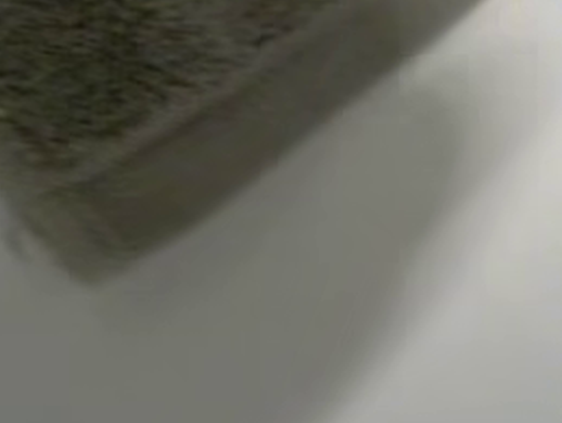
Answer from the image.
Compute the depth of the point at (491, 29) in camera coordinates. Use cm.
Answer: 22.4cm
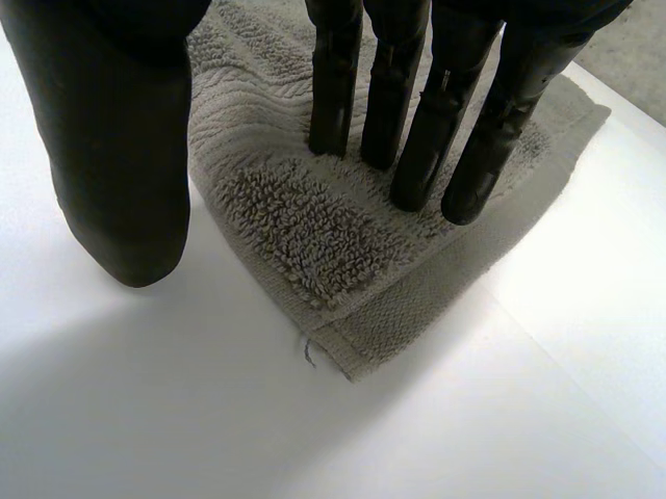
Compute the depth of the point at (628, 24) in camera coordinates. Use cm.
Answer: 51.1cm
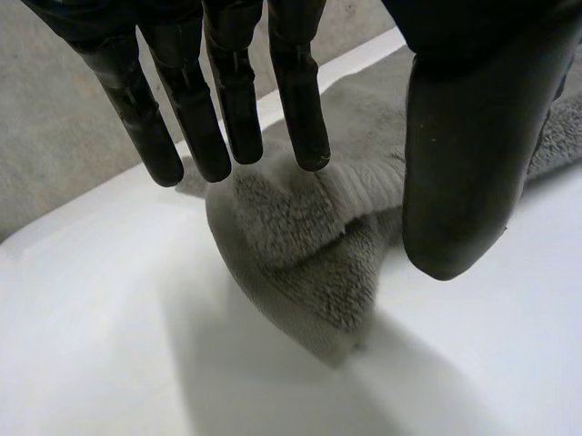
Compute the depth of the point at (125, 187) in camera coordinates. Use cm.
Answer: 51.8cm
